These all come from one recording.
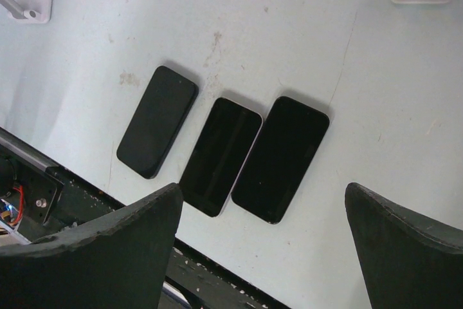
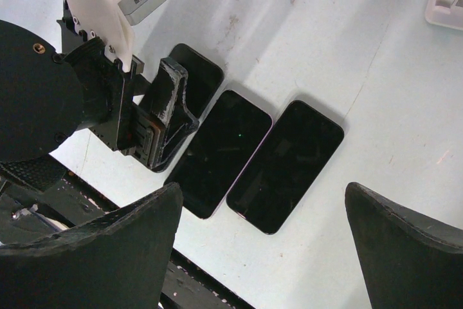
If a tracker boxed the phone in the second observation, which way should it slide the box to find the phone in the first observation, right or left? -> left
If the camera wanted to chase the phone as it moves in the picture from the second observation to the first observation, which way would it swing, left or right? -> left
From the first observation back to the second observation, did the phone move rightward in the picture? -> yes
